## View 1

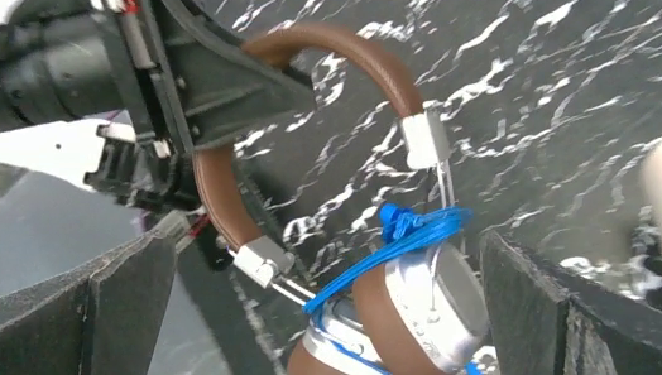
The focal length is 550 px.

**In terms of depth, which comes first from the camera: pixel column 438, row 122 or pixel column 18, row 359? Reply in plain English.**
That's pixel column 18, row 359.

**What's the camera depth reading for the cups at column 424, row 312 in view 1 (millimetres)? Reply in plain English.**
It's about 268 millimetres away.

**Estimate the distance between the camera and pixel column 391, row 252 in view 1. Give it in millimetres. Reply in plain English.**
Looks like 285 millimetres.

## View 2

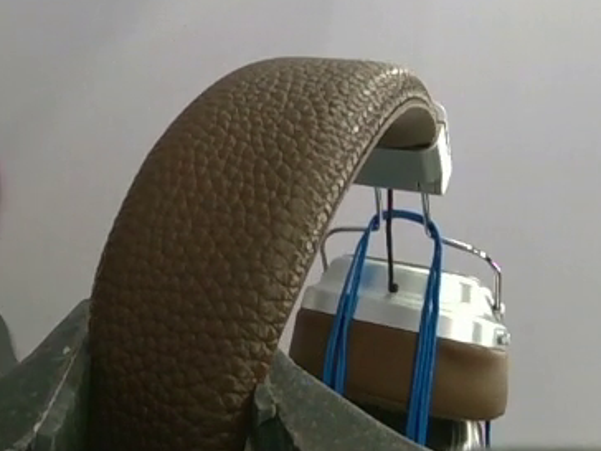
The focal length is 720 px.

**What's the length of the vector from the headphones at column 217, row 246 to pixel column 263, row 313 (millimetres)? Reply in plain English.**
Close to 12 millimetres.

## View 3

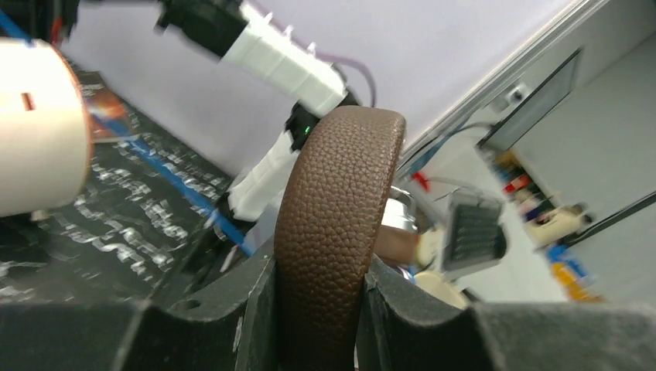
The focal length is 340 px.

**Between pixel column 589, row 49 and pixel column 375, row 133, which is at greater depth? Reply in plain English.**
Pixel column 589, row 49 lies farther out.

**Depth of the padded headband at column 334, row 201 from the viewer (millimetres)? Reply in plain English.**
102 millimetres from the camera.

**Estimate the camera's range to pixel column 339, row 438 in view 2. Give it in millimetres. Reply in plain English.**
I'd say 80 millimetres.

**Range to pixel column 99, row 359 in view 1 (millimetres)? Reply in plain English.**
It's 106 millimetres away.

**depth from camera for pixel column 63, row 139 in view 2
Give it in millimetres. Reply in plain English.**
Estimated at 898 millimetres.

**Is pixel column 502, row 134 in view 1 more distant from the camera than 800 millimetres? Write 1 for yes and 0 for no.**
0

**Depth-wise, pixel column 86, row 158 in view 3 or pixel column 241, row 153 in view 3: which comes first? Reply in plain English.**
pixel column 86, row 158 in view 3

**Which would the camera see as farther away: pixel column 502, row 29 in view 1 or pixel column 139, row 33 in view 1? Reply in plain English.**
It's pixel column 502, row 29 in view 1.

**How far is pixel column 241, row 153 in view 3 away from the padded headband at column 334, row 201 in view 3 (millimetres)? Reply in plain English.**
About 864 millimetres.

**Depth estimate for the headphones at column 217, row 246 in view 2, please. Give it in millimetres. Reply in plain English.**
I'd estimate 102 millimetres.

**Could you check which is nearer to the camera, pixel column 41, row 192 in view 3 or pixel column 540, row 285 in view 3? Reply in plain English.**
I'd say pixel column 41, row 192 in view 3.

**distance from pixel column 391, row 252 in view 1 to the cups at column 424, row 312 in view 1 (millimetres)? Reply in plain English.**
Estimated: 35 millimetres.

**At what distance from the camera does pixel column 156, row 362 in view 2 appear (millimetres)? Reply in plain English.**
Close to 97 millimetres.

